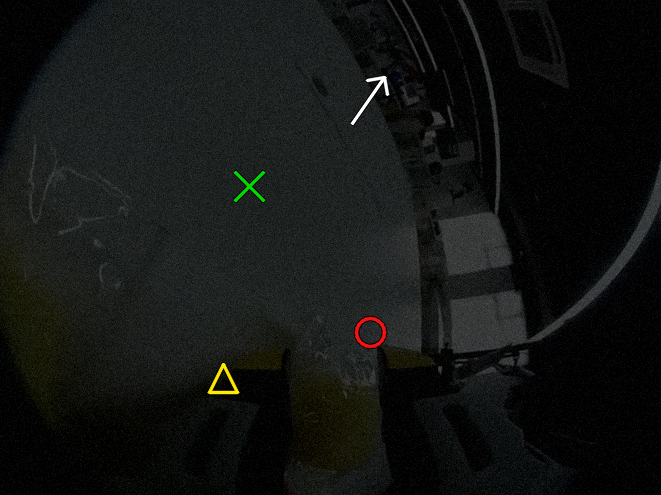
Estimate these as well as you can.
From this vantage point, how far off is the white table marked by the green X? Estimated at 4.8 inches.
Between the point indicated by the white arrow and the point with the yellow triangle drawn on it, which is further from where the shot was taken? The point indicated by the white arrow sits farther back.
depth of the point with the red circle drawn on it Roughly 9.9 inches.
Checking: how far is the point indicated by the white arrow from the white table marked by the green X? It's about 118.4 inches.
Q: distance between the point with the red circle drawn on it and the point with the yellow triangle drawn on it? About 7.8 inches, straight-line.
